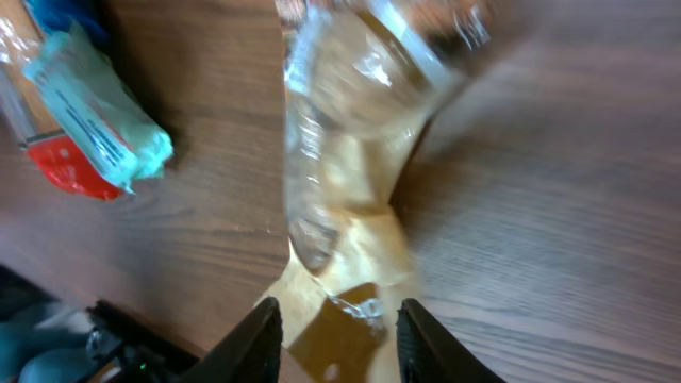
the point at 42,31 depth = 26 centimeters
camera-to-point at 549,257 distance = 17 centimeters
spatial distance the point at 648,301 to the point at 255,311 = 18 centimeters
